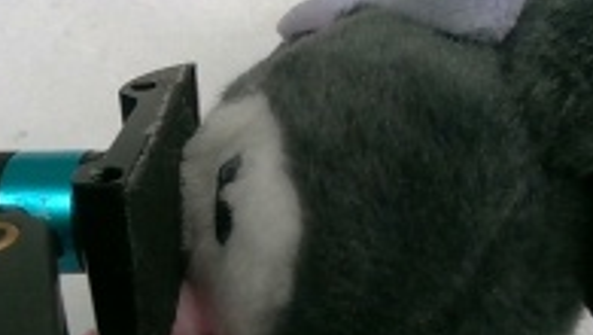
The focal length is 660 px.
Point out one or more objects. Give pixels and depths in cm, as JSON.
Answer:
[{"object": "grey plush toy", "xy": [430, 196], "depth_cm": 8.0}]

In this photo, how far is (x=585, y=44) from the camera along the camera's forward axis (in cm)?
7.7

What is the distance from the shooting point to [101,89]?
155mm

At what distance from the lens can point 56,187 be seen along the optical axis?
0.085 m

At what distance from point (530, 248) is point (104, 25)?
4.68 inches

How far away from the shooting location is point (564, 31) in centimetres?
7.9

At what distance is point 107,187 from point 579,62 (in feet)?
0.188

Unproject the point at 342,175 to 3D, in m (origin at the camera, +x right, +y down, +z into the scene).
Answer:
(0.006, 0.001, 0.083)

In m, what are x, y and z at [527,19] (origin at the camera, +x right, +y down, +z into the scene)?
(0.030, -0.019, 0.083)

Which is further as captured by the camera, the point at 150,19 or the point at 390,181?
the point at 150,19

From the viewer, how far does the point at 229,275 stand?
0.089m

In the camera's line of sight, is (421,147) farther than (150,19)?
No

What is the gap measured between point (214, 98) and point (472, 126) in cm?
8.4

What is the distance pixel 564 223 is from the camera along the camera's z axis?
8.7 cm

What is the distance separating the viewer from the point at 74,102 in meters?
0.153

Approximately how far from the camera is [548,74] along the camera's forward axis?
3.12 inches
